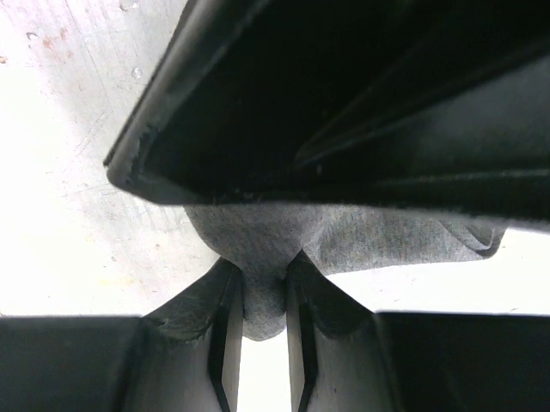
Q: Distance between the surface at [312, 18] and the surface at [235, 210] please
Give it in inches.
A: 2.7 in
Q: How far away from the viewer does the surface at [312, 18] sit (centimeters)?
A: 4.3 cm
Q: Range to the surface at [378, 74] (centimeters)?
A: 4.9 cm
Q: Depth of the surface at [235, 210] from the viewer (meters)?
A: 0.104 m
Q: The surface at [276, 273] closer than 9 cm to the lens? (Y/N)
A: N
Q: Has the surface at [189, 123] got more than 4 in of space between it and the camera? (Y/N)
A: N
